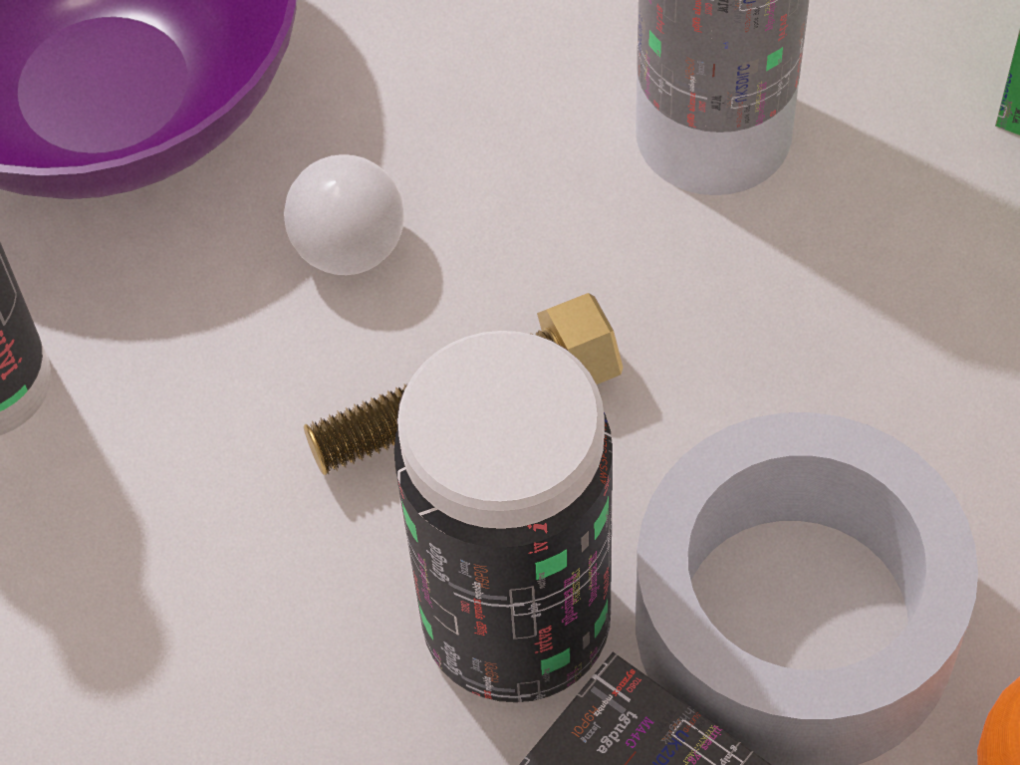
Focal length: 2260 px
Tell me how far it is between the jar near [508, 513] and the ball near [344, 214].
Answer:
207 millimetres.
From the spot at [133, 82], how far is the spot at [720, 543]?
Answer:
299 millimetres.
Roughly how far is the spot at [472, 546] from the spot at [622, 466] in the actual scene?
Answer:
158 millimetres.
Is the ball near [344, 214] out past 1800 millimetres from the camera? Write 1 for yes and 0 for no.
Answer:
0
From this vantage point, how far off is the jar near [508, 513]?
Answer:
633 millimetres.
